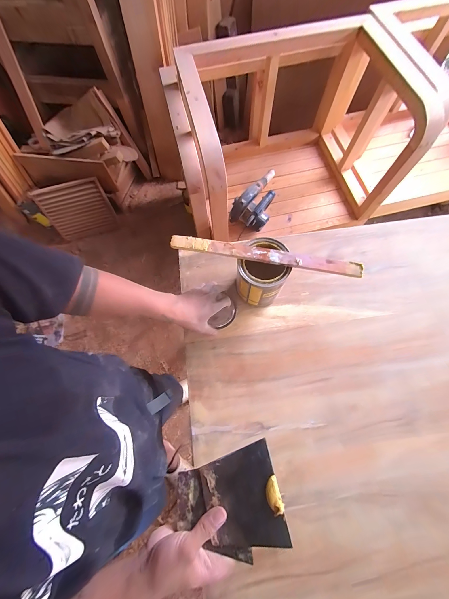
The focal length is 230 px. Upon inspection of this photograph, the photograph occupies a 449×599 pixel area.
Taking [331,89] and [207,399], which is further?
[331,89]

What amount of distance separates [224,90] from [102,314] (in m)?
1.784

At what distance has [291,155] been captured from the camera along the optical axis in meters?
1.290

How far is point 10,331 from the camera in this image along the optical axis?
0.187 metres

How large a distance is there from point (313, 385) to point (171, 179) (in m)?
1.684

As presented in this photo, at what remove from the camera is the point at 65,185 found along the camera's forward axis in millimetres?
1331

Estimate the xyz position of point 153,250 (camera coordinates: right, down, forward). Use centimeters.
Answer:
(-48.8, -33.4, 159.0)

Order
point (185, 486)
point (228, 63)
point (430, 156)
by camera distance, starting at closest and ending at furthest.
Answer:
point (185, 486), point (228, 63), point (430, 156)

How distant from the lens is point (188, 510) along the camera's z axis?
312 millimetres

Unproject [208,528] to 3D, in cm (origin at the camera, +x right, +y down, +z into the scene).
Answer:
(-2.0, 28.5, 28.7)

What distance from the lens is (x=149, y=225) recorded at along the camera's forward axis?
1599mm

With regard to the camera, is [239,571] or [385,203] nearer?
[239,571]

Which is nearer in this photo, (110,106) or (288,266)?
(288,266)

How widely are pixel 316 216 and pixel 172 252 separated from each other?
91.9cm

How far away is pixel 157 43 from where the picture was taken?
1.239 m

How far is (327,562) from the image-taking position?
1.322 feet

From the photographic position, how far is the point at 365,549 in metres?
0.404

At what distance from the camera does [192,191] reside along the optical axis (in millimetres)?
887

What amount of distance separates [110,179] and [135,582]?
1.636m

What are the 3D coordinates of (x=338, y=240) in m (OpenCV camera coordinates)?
(0.293, -0.153, 0.595)

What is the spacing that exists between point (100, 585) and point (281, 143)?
65.08 inches

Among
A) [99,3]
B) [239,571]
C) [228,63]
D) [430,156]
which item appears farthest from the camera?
[430,156]

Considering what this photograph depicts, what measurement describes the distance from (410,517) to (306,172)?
1.377 meters
